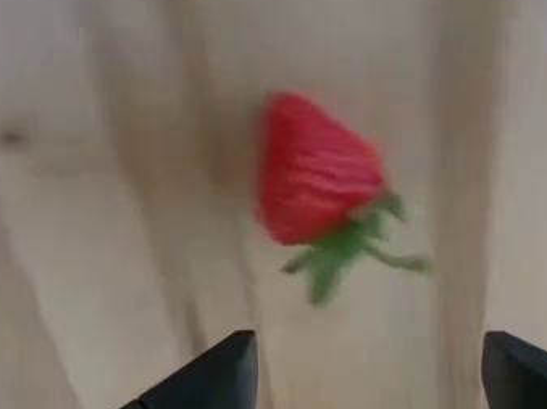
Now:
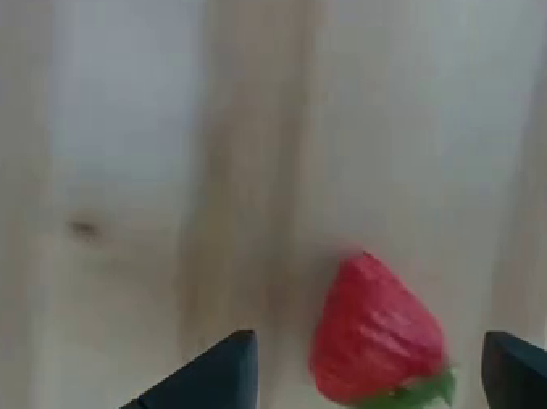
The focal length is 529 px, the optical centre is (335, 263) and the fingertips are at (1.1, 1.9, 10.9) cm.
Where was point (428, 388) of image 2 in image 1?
[374, 211]
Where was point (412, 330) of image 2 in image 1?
[345, 167]
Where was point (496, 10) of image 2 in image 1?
out of view
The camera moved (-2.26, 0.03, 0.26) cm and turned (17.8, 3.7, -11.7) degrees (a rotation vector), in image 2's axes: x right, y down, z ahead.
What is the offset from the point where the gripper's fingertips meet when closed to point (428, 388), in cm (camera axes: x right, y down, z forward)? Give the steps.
In image 1: (374, 211)
Lens distortion: small
Without the rotation = (374, 211) rotated by (-17.8, -3.7, 11.7) degrees = (333, 382)
Disparity in x = 333 − 428 = -95 px
Pixels from centre = 333 − 335 = -2 px
Depth = (focal length × move right − pixels from centre × move ahead) ÷ disparity = (529 × (-2.26) − (-2) × 0.26) ÷ (-95) = (-1195.54 − (-0.52)) ÷ (-95) = -1195.02 ÷ (-95) = 12.6 cm
Right of the camera = (x − centre x) × depth ÷ focal length = (428 − 335) × 12.6 ÷ 529 = 2.2 cm
Down from the camera = (y − centre y) × depth ÷ focal length = (388 − 263) × 12.6 ÷ 529 = 3.0 cm
From the fingertips = (right, down, depth) − fingertips = (2.2, 3.0, 12.6) − (1.1, 1.9, 10.9) = (1.1, 1.1, 1.7) cm
Between the fingers? maybe
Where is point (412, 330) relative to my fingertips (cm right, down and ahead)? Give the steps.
In image 1: (345, 167)
Lens distortion: small
Without the rotation = (345, 167) rotated by (-17.8, -3.7, 11.7) degrees = (313, 332)
Disparity in x = 313 − 412 = -99 px
Pixels from centre = 313 − 335 = -22 px
Depth = (focal length × move right − pixels from centre × move ahead) ÷ disparity = (529 × (-2.26) − (-22) × 0.26) ÷ (-99) = (-1195.54 − (-5.72)) ÷ (-99) = -1189.82 ÷ (-99) = 12.0 cm
Right of the camera = (x − centre x) × depth ÷ focal length = (412 − 335) × 12.0 ÷ 529 = 1.7 cm
Down from the camera = (y − centre y) × depth ÷ focal length = (330 − 263) × 12.0 ÷ 529 = 1.5 cm
From the fingertips = (right, down, depth) − fingertips = (1.7, 1.5, 12.0) − (1.1, 1.9, 10.9) = (0.6, -0.4, 1.1) cm
Between the fingers? maybe
